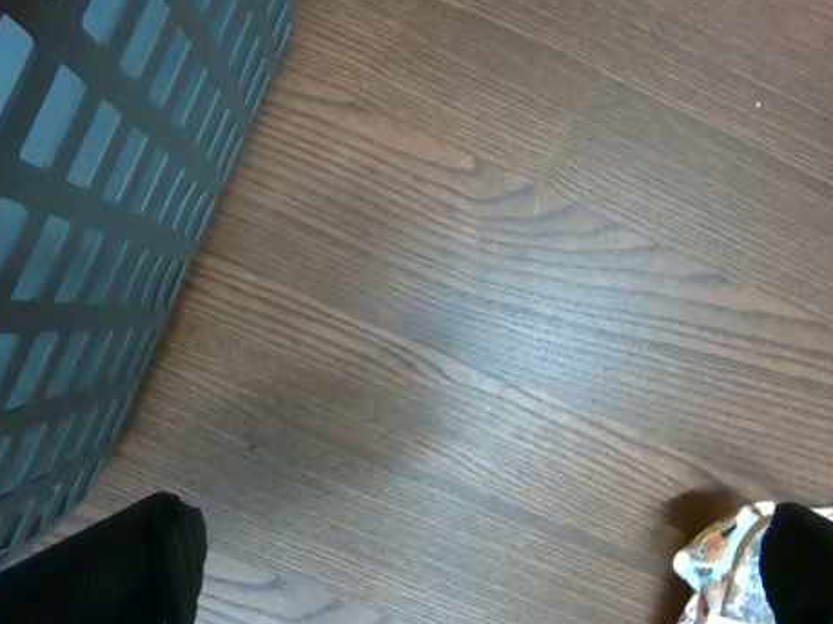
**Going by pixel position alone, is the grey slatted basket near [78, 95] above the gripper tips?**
yes

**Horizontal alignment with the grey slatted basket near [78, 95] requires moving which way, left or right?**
left

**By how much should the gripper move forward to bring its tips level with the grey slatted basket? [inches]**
3.9

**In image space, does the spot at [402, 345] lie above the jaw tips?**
yes

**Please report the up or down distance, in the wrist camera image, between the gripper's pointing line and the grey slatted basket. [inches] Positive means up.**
2.3

